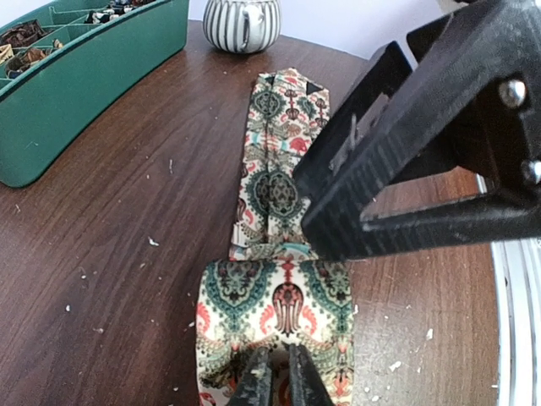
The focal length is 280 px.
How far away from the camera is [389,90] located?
0.358 ft

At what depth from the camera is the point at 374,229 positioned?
6.6 centimetres

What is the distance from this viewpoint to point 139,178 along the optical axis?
187 millimetres

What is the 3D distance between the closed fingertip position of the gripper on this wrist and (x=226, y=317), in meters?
0.02

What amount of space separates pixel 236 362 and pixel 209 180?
0.13 m

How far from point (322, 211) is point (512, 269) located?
0.23 metres

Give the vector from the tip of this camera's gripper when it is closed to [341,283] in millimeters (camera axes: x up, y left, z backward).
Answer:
(26, -22, -5)

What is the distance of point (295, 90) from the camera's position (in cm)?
26.3

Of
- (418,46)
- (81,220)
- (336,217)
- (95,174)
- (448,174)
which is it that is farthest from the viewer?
(448,174)

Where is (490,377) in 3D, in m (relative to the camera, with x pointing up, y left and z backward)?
(-0.112, -0.142, -0.131)

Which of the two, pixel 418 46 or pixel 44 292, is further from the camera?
pixel 44 292

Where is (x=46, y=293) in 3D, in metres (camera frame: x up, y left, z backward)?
(-0.049, 0.139, -0.126)

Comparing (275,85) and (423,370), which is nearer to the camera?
(423,370)

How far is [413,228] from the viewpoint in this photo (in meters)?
0.07

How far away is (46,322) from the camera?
117 mm

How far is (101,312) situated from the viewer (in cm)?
12.9

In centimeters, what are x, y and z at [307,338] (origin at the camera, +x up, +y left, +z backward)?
(-4.5, -1.0, -9.2)

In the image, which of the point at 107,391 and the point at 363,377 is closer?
the point at 107,391

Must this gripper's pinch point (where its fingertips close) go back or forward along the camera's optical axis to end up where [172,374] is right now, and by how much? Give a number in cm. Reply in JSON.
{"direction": "forward", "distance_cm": 2.5}

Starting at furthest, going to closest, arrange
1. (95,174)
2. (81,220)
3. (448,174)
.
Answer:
(448,174)
(95,174)
(81,220)

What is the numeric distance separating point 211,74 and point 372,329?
11.46 inches

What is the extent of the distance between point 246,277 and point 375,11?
1.488 feet

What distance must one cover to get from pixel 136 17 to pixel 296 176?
0.23 metres

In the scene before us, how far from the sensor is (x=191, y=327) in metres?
0.14

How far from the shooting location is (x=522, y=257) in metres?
0.20

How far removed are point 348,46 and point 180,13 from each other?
274 millimetres

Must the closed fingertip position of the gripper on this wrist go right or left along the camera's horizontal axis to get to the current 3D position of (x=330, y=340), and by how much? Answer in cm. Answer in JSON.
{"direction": "right", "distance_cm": 1.7}
